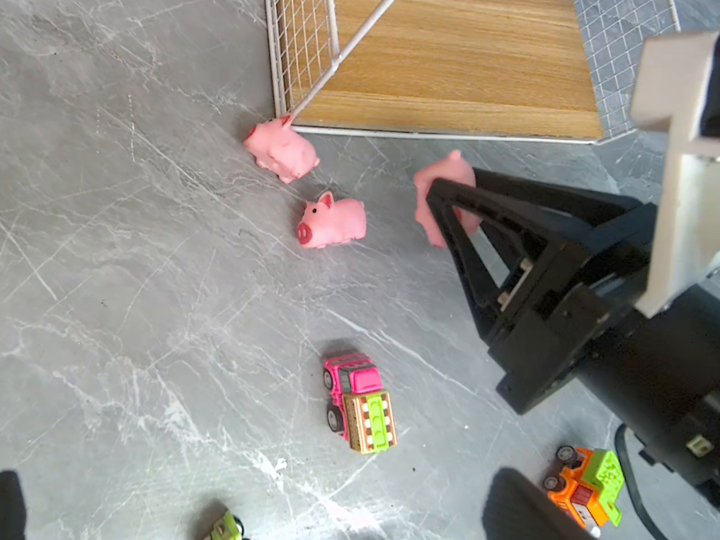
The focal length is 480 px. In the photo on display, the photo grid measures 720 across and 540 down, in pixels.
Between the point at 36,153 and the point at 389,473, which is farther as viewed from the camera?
the point at 389,473

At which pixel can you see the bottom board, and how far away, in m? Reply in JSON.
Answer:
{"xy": [442, 30], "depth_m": 0.383}

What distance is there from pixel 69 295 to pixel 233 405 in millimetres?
111

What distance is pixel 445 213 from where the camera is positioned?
0.872ft

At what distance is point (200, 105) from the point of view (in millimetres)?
289

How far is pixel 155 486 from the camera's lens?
9.93 inches

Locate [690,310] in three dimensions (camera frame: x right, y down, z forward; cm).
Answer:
(11.8, 1.2, 20.9)

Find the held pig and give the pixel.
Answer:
(450, 165)

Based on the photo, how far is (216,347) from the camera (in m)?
0.28

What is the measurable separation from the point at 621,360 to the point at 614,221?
0.178 feet

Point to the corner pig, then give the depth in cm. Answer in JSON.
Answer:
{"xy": [282, 151], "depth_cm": 28.2}

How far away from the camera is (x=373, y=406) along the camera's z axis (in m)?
0.29

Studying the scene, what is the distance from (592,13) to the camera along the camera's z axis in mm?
500

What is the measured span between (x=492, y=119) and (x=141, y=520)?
353 mm

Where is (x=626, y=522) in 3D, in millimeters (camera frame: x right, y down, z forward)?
(188, 172, 422)

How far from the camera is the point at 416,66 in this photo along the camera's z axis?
0.36m

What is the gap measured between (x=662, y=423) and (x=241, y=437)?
0.643 ft

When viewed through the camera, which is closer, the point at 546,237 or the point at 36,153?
the point at 546,237

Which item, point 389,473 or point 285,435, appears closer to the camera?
point 285,435

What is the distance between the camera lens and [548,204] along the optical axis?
10.02 inches
